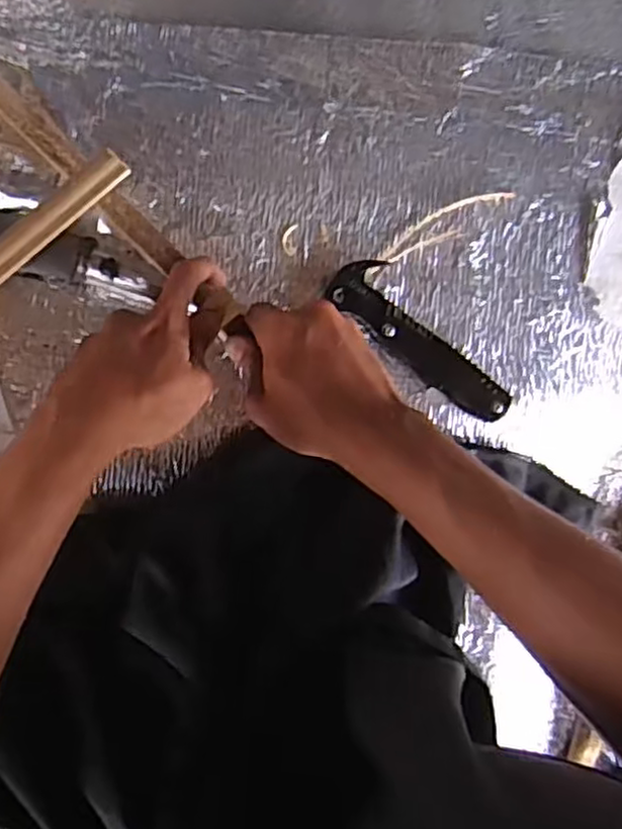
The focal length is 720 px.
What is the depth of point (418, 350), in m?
0.52
